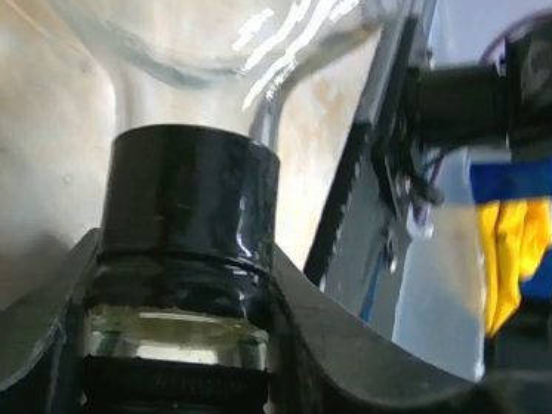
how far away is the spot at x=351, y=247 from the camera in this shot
The camera is 367 mm from the spot at x=351, y=247.
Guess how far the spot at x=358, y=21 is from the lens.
Estimated at 398 mm.
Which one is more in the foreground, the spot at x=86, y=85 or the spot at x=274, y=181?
That's the spot at x=274, y=181.
